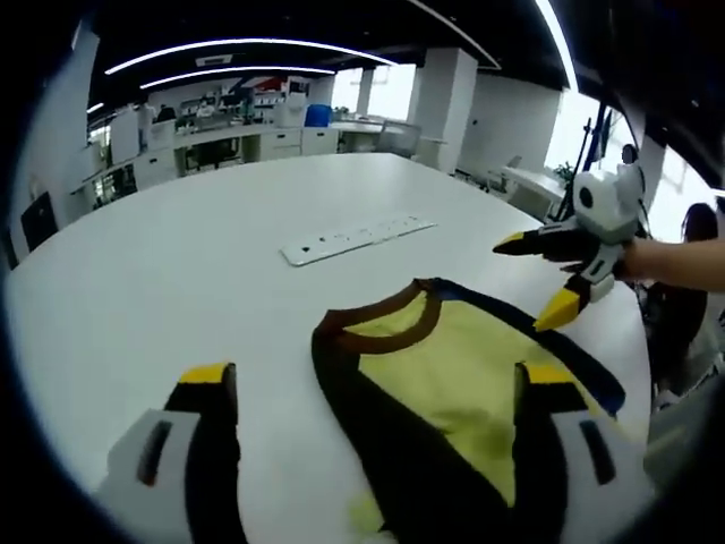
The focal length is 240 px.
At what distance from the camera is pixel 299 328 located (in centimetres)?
22.5

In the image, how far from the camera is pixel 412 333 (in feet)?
0.77

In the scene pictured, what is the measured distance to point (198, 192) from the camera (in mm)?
466

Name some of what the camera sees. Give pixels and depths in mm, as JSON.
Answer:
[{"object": "shirt", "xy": [453, 397], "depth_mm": 176}, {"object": "white strip", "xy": [357, 239], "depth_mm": 374}]

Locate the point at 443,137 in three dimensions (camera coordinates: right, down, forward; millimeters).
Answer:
(1290, -2355, 3798)

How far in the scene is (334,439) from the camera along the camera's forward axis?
144 millimetres

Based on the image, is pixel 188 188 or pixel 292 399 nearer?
pixel 292 399

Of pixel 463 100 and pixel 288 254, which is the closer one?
pixel 288 254

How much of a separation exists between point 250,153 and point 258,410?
252.8 centimetres

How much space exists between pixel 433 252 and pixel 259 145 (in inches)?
81.77

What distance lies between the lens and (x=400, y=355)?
211mm

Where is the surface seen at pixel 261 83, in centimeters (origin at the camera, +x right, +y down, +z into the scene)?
(-317.2, -518.0, 471.9)

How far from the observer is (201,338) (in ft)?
0.61

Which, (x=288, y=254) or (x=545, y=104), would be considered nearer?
(x=288, y=254)

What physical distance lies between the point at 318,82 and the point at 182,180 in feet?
24.57

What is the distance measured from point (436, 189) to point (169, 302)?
69.2cm

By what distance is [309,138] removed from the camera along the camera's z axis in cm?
201.1

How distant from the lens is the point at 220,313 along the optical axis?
217 millimetres
